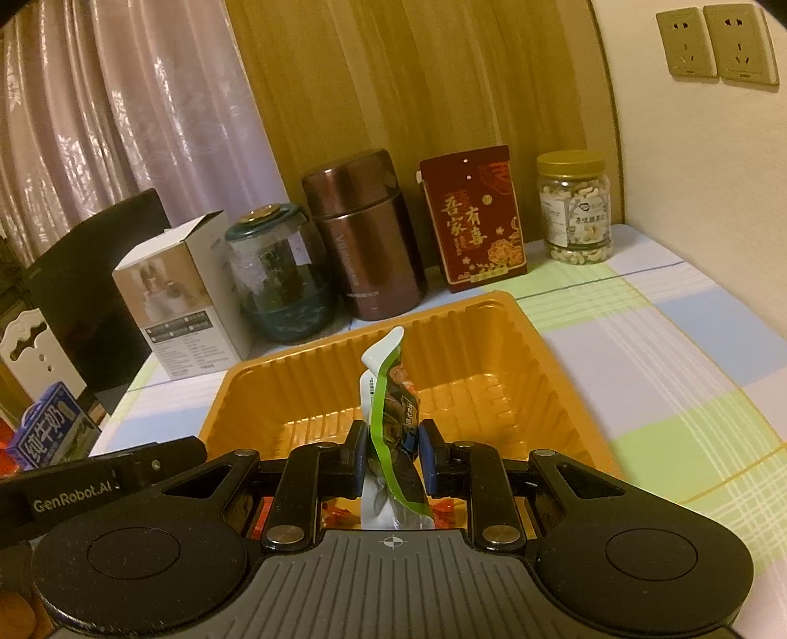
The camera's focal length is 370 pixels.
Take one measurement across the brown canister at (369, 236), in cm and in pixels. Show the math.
True span ≈ 10.5 cm
Opposite edges: (327, 251), (411, 223)
Apparent span = sqrt((411 - 327)^2 + (251 - 223)^2) = 89 px
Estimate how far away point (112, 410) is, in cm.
76.4
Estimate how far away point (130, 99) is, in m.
0.94
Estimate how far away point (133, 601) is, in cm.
3.3
